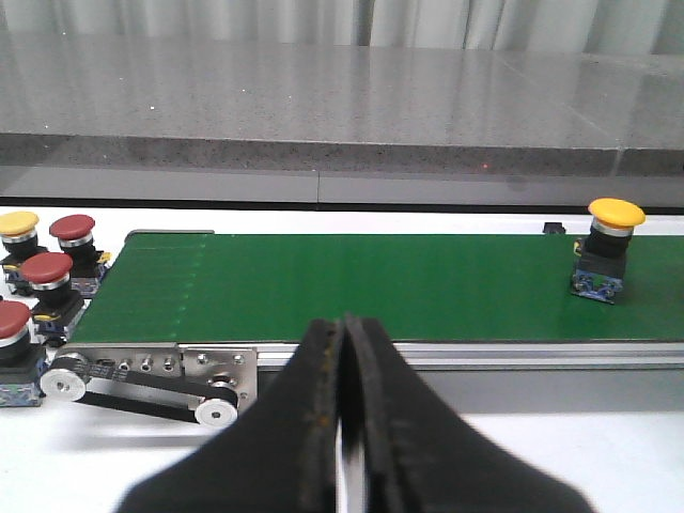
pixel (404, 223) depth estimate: 65.9 cm
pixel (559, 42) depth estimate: 123.4 cm
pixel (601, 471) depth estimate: 36.4 cm
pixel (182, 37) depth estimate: 117.0 cm
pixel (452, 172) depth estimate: 65.5 cm
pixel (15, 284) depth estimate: 49.8 cm
